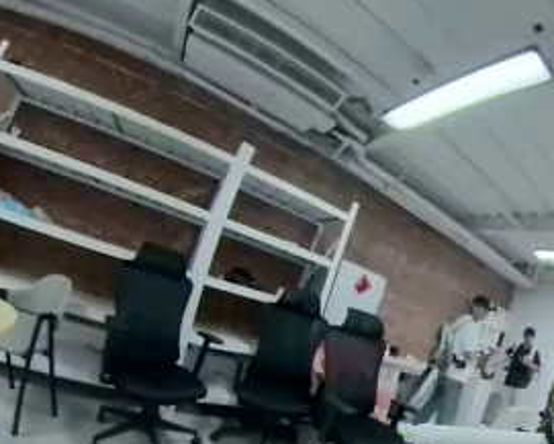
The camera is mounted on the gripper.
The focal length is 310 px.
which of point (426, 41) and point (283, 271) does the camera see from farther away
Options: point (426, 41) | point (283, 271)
point (283, 271)
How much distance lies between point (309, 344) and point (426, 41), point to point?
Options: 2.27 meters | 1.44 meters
2.27 meters
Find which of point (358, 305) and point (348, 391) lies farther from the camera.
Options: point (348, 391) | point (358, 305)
point (358, 305)
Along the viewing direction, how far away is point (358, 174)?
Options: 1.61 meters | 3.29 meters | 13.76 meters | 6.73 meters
3.29 meters
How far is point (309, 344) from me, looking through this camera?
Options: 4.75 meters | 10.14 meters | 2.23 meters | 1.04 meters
2.23 meters
